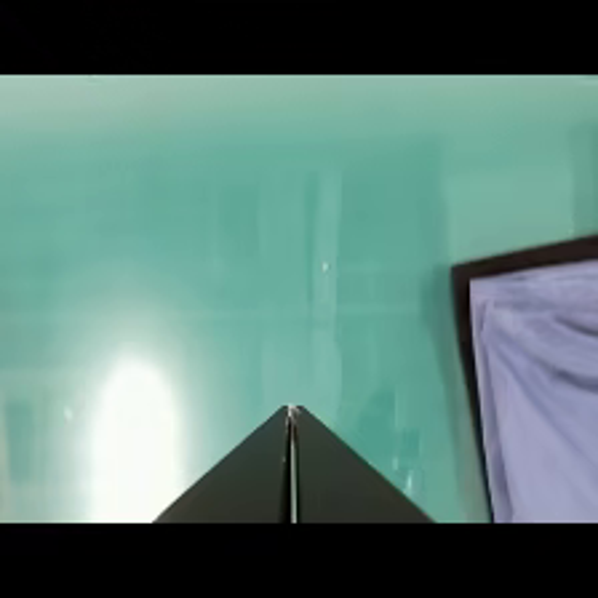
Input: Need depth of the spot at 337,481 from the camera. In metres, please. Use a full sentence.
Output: The range from the camera to the spot at 337,481 is 0.118 metres.
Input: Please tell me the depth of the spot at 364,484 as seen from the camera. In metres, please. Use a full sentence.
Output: The distance from the camera to the spot at 364,484 is 0.116 metres.
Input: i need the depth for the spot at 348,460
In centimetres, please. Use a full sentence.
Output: The camera sees the spot at 348,460 at a depth of 12.8 centimetres.
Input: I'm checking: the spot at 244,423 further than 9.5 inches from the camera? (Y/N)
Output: Y
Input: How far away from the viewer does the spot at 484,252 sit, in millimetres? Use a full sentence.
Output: Relative to the camera, the spot at 484,252 sits at a depth of 514 millimetres.
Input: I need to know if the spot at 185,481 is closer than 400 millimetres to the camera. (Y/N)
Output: N
